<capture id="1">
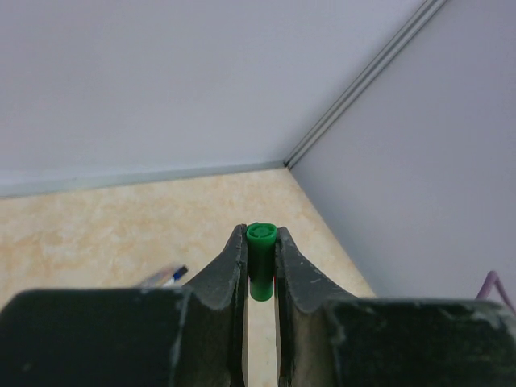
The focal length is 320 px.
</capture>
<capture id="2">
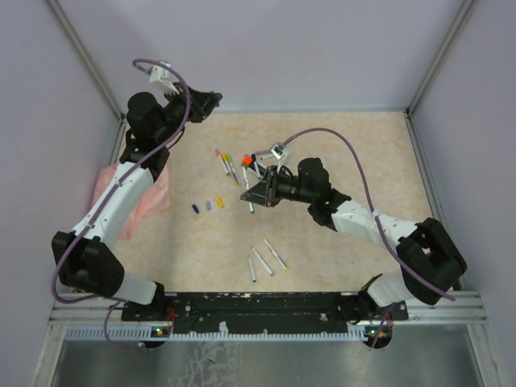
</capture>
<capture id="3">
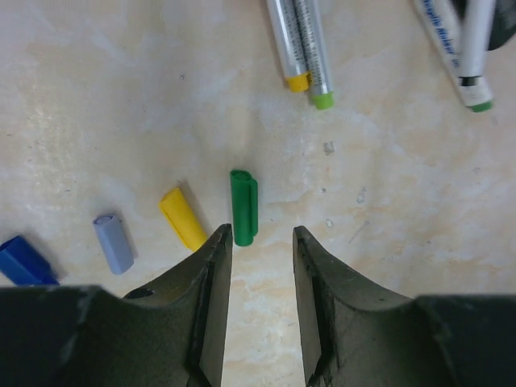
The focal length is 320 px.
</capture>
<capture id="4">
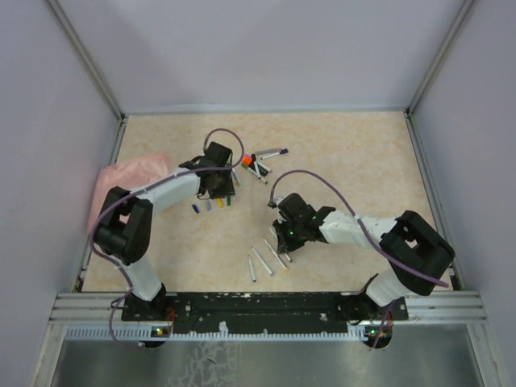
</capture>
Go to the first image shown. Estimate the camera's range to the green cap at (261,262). Roughly 12.5 cm from the viewpoint.
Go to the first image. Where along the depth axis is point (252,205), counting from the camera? Around 76.3 cm.
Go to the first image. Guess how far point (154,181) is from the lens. Approximately 63.4 cm.
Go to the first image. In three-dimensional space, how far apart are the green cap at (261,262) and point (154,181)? I get 55.6 cm.
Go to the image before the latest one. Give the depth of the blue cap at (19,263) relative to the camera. The camera is 15.1 cm from the blue cap at (19,263).
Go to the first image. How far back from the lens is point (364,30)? Depth: 66.4 cm.
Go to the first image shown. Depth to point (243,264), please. 10.0 cm or so.
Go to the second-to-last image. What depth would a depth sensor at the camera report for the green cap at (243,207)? It's 16.6 cm away.
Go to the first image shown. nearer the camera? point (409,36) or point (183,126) Point (183,126) is in front.
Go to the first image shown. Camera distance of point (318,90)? The camera is 76.5 cm from point (318,90).
